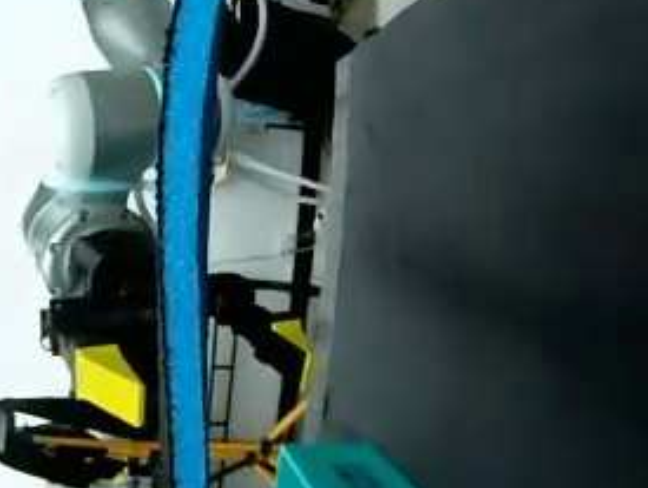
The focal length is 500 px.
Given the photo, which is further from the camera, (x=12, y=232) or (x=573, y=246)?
(x=12, y=232)

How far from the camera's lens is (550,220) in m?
0.434

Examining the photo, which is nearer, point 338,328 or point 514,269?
point 514,269

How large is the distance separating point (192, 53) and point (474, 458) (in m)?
0.513

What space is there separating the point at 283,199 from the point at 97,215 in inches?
111.38

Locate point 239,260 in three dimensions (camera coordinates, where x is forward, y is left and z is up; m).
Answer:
(3.068, 0.526, -0.102)

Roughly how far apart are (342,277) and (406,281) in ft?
0.757

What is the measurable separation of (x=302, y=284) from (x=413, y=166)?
105.09 inches

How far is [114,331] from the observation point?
26.2 centimetres

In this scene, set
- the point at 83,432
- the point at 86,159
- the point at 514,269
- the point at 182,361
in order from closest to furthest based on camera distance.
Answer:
the point at 182,361, the point at 86,159, the point at 514,269, the point at 83,432

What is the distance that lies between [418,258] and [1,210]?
9.413ft

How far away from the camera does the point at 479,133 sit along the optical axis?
546mm

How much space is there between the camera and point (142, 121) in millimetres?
398

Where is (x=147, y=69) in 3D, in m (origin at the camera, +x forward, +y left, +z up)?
(0.416, 0.151, 0.164)

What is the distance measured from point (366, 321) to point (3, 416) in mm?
2029

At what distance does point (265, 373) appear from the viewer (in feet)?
10.490

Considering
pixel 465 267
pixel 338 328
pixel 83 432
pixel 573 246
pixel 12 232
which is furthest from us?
pixel 12 232

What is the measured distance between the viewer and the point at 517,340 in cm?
45.8

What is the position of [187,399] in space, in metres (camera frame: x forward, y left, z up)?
(0.076, 0.022, -0.025)

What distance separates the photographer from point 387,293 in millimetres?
727

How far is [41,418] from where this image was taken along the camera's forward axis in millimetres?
2053

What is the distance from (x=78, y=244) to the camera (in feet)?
1.054

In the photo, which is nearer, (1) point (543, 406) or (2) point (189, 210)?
(2) point (189, 210)
